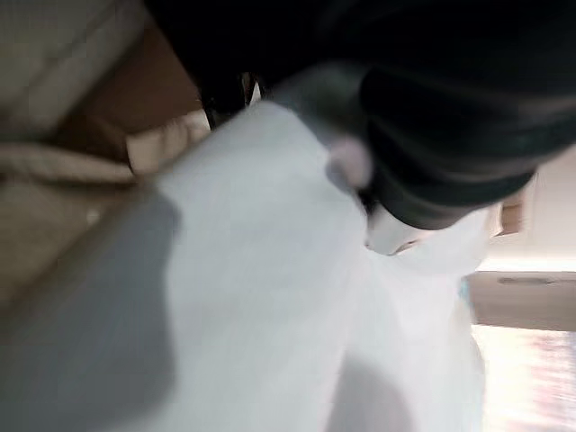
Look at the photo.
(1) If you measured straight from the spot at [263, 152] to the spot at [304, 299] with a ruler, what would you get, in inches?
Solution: About 1.5 in apart.
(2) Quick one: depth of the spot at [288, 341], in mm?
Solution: Its depth is about 63 mm.
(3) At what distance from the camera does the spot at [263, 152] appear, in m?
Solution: I'd say 0.071 m.
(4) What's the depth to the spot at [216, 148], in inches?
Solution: 2.7 in, roughly.
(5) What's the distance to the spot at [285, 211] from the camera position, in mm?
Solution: Depth: 70 mm.
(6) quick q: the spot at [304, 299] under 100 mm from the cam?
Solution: yes
